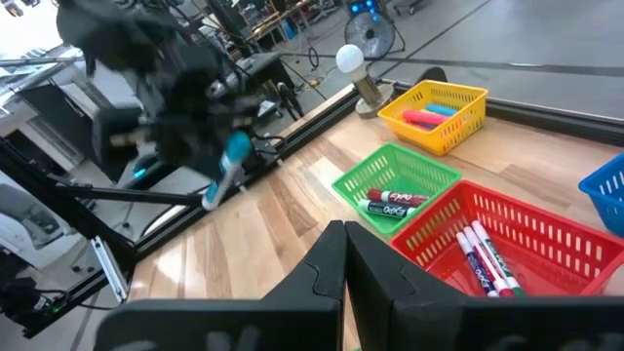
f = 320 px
camera-to-point at <112, 142> distance: 31.0 centimeters
the point at <408, 97>-to-point at <441, 29> depth gap: 275.5 centimeters
the point at <120, 301> vs the point at <268, 65> nearer: the point at <120, 301>
